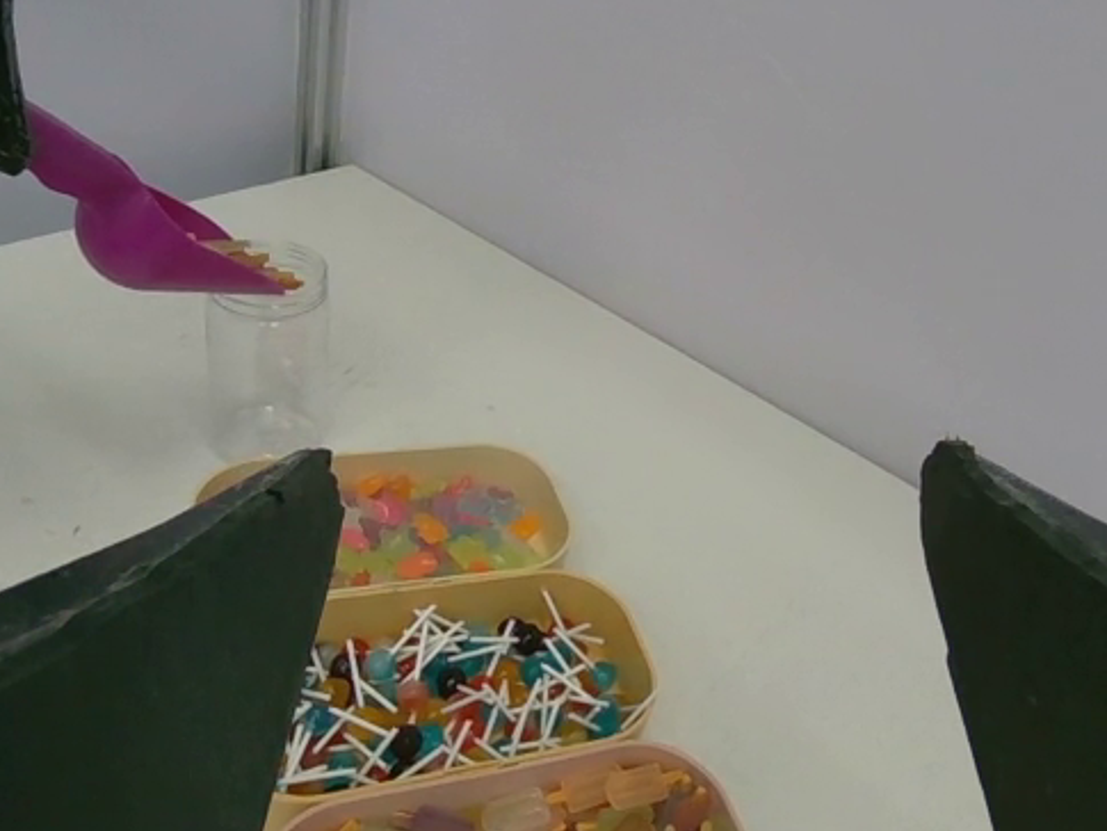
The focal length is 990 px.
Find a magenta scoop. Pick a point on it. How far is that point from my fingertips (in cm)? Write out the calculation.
Where the fingertips would meet: pixel (627, 469), depth ≈ 14.9 cm
Magenta scoop: pixel (147, 234), depth ≈ 42.3 cm
Ahead = object depth − fingertip depth = 42.3 − 14.9 = 27.4 cm
Right of the fingertips ≈ -21.0 cm
Down from the fingertips ≈ -6.9 cm
Distance = √(ahead² + right² + down²) = √(27.4² + (-21.0)² + (-6.9)²) = 35.2 cm
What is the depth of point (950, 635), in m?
0.14
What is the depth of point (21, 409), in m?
0.57
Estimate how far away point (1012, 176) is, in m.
0.60
